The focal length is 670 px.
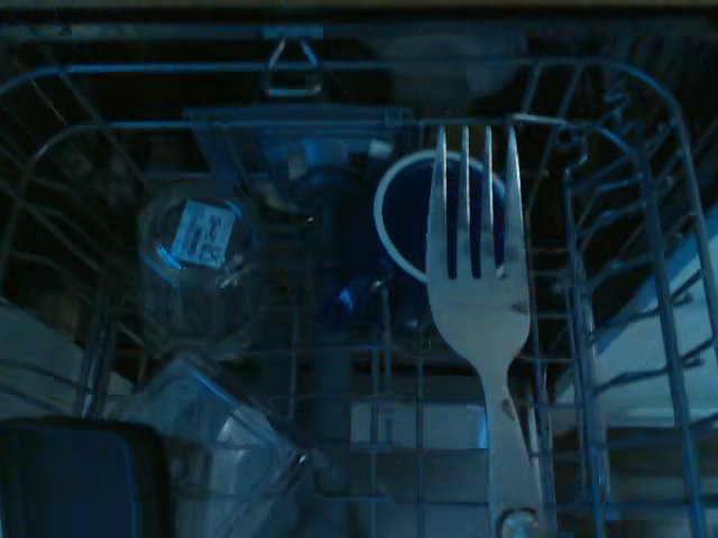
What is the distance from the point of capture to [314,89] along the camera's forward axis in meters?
0.378

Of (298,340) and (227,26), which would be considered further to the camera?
(298,340)

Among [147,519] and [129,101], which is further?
[129,101]

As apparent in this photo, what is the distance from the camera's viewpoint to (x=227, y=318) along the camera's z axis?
0.388 metres

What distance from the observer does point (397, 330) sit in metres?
0.427

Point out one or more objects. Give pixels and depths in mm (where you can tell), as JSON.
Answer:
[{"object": "labelled glass", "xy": [201, 246]}, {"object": "blue mug", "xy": [406, 213], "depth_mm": 393}, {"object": "fork", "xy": [482, 315]}]

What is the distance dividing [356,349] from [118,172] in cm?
19.7

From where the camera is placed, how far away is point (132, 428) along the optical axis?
290 millimetres

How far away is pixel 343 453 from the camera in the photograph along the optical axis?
0.428m

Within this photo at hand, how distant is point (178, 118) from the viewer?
0.422 m

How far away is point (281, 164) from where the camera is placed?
43.9 centimetres

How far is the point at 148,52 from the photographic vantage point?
0.361 meters

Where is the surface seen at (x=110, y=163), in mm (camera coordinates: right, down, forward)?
(-168, -72, 443)

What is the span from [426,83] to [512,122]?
0.181 feet

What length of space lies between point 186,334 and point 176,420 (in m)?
0.067

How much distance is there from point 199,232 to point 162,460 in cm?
11.3

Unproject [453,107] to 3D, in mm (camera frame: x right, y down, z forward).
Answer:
(51, -99, 403)

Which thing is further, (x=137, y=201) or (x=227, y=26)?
(x=137, y=201)
